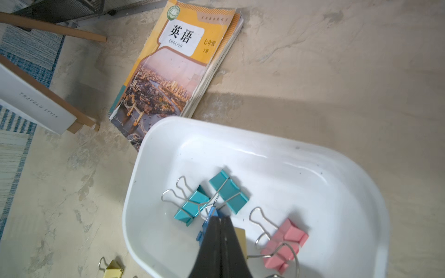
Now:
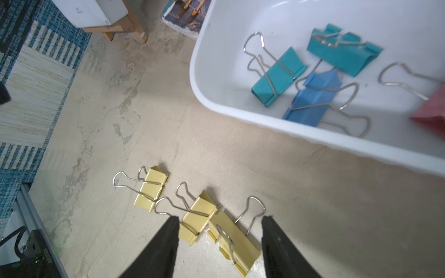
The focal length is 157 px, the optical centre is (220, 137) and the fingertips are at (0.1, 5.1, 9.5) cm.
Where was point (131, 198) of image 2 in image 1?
out of view
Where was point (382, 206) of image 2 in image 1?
out of view
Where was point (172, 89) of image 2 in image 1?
[123, 187]
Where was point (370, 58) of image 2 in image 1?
[245, 201]
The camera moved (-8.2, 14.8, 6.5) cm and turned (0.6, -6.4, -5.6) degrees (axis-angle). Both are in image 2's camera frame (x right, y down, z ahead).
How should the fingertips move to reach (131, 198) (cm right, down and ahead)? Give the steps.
Same point in image 1: out of view, so can't triangulate
Depth by eye ≈ 24.3 cm
Right of the camera ≈ -13.8 cm
Down from the camera ≈ 8.8 cm
From the fingertips = (right, down, depth) − fingertips = (-13.8, 8.8, 24.3) − (0.1, 5.1, 9.5) = (-13.9, 3.7, 14.8) cm
Between the fingers? no
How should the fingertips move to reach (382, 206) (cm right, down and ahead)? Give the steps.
Same point in image 1: out of view, so can't triangulate
Depth by eye ≈ 11.5 cm
Right of the camera ≈ 12.0 cm
Down from the camera ≈ 4.8 cm
From the fingertips = (right, down, depth) − fingertips = (12.0, 4.8, 11.5) − (0.1, 5.1, 9.5) = (11.9, -0.3, 2.0) cm
Between the fingers? no
